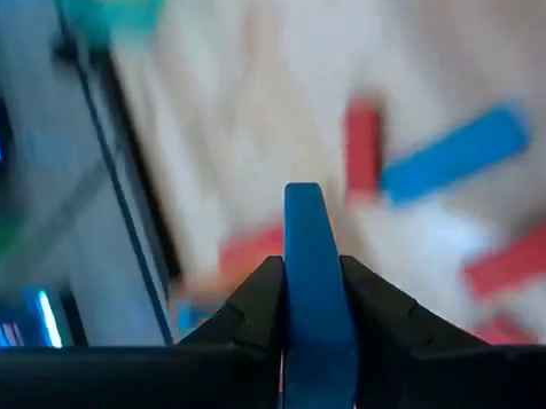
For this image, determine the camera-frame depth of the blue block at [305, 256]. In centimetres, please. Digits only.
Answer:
9.5
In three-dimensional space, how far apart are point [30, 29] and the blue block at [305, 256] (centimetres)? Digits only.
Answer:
372.3
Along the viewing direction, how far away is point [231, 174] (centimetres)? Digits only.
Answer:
38.3
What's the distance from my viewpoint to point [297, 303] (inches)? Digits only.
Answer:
3.1
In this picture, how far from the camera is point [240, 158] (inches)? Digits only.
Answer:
14.8
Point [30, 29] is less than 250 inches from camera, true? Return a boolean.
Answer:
True
